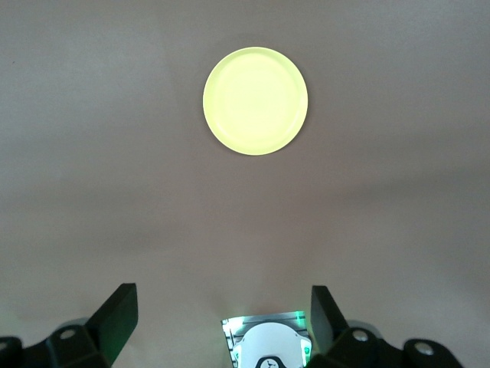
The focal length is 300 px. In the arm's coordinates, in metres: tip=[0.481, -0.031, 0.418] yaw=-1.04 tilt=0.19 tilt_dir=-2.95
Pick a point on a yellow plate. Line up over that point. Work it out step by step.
Yellow plate: at (256, 95)
Going straight down, the gripper lands at: (252, 153)
Error right in the image ≈ 0.007 m
Error up in the image ≈ 0.104 m
Image right, in the arm's axes = (cos(yaw), sin(yaw)) = (cos(-1.04), sin(-1.04)) = (0.506, -0.862)
Image up, in the arm's axes = (-sin(yaw), cos(yaw)) = (0.862, 0.506)
Move = error right × image right + error up × image up = 0.007 × (0.506, -0.862) + 0.104 × (0.862, 0.506) = (0.093, 0.047) m
Target = tip + move = (0.481, -0.031) + (0.093, 0.047) = (0.574, 0.016) m
Distance to move = √(0.093² + 0.047²) = 0.104 m
Lined up to begin with (within 0.02 m)? 0.104 ≥ 0.02, so no
